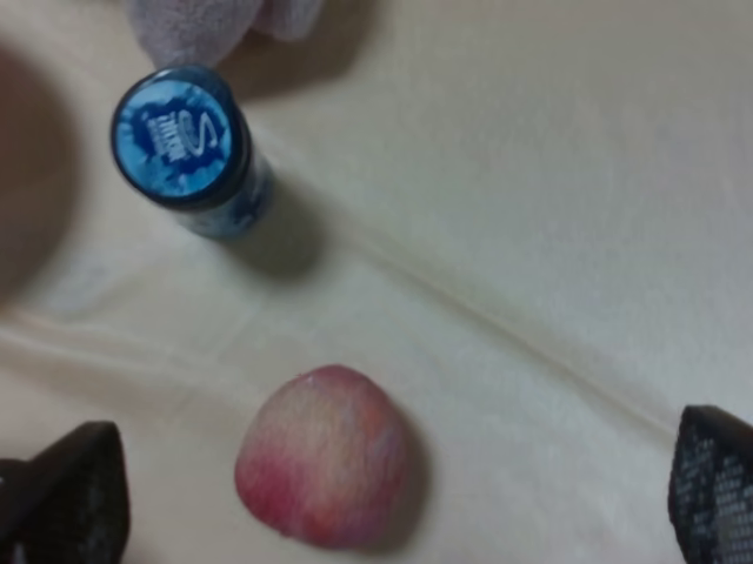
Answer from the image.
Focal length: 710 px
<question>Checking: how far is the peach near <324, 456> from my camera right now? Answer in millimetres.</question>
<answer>approximately 264 millimetres</answer>
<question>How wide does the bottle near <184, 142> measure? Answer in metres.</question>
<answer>approximately 0.046 metres</answer>
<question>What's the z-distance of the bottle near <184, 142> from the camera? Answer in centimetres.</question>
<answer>approximately 25.2 centimetres</answer>
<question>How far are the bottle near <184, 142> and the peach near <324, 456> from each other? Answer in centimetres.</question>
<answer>approximately 12.5 centimetres</answer>
